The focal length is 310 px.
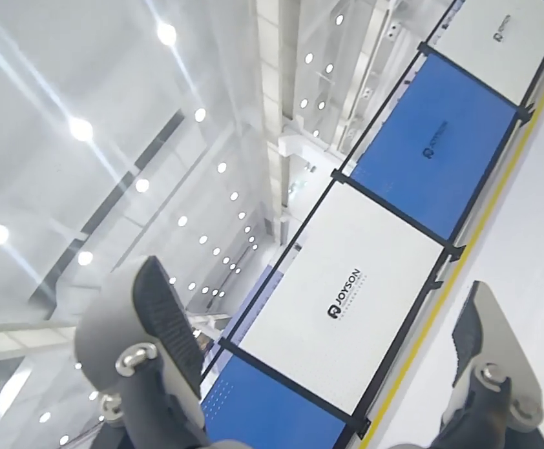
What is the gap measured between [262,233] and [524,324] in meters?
13.816

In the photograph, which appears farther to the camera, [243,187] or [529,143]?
[243,187]

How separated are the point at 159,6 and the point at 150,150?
3940 millimetres

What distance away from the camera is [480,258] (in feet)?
6.104

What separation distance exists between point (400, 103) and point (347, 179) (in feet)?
2.664

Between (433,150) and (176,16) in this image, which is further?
(176,16)

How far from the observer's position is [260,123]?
13.616 metres

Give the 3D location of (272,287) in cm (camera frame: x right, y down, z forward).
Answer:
(0.4, 43.5, 214.0)

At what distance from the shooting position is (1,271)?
8339 millimetres

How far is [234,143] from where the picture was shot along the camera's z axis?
44.145 feet

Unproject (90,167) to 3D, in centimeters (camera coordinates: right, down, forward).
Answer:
(-480.2, -150.1, 905.5)

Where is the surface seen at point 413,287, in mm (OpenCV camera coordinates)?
(1034, 457, 2122)

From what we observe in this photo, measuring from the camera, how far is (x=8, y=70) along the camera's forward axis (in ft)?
21.146

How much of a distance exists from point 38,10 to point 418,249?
7.799 meters

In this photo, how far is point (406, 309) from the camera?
2081 mm

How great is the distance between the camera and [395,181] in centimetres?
232.2

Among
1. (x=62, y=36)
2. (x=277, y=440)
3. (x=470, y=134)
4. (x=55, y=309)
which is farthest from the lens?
(x=55, y=309)

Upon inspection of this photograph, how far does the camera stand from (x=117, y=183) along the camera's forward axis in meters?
10.024

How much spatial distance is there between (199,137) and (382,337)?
10.928 meters

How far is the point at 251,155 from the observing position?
572.24 inches

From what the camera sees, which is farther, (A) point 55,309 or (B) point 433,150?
(A) point 55,309

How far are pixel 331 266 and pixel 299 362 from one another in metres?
0.701

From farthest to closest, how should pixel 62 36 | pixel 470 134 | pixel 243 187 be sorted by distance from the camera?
1. pixel 243 187
2. pixel 62 36
3. pixel 470 134
